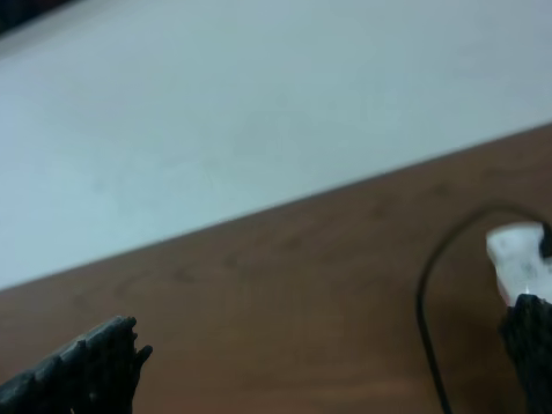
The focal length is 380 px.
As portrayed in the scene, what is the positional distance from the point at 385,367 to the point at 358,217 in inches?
9.23

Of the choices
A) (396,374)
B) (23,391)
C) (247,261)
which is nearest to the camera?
(23,391)

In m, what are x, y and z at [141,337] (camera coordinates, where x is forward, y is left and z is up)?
(0.548, 0.188, -0.184)

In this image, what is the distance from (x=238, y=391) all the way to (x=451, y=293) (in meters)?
0.26

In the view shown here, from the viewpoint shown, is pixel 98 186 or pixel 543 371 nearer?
pixel 543 371

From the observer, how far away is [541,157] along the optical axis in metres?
0.50

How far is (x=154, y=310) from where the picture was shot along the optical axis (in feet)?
1.90

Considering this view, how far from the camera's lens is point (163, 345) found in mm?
518

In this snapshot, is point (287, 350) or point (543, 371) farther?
point (287, 350)

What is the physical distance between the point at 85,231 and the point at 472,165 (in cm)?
66.9

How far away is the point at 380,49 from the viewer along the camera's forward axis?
48.4cm

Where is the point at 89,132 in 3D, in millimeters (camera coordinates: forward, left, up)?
(581, 275, 111)

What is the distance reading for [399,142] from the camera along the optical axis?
0.57m

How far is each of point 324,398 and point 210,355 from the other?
164 millimetres

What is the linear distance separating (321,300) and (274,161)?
0.775ft

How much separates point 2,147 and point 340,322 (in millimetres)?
566

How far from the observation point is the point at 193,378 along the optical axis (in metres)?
0.46

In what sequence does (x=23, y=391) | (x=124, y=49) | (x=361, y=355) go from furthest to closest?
1. (x=124, y=49)
2. (x=361, y=355)
3. (x=23, y=391)

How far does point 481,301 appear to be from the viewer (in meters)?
0.38

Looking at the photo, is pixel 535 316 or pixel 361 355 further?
pixel 361 355

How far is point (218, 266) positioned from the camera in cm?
59.8

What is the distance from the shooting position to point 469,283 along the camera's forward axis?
39.9 cm

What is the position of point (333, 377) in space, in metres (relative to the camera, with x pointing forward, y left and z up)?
(0.385, -0.061, -0.177)
